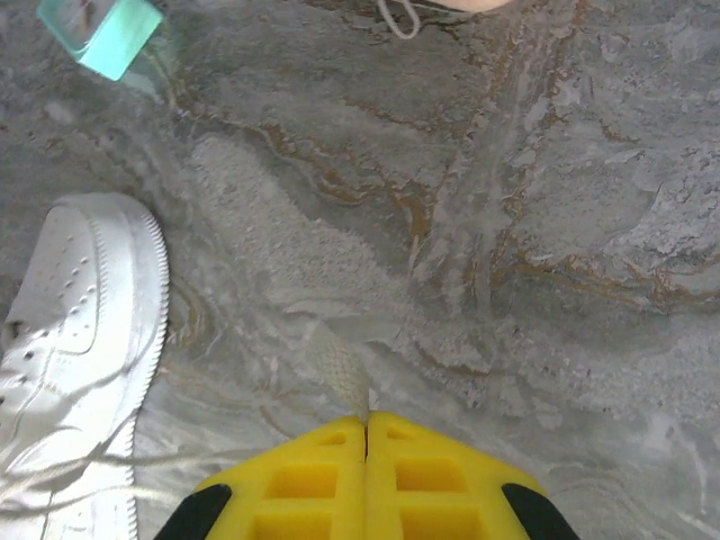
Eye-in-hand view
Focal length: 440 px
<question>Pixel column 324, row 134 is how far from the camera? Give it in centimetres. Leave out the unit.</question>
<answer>25.7</answer>
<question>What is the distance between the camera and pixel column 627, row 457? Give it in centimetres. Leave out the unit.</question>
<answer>19.9</answer>
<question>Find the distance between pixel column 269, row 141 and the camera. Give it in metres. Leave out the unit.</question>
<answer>0.269</answer>
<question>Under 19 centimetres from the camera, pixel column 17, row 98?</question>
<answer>No.</answer>
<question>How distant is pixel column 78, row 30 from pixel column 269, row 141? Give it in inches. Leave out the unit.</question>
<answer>6.2</answer>
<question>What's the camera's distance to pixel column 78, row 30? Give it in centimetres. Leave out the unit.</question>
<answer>29.2</answer>
